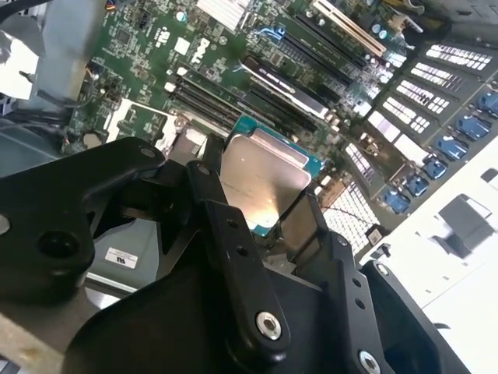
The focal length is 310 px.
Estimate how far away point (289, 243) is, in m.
0.139
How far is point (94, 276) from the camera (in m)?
0.270
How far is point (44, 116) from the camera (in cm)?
35.8
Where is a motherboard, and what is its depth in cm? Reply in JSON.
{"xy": [296, 65], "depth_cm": 32.2}
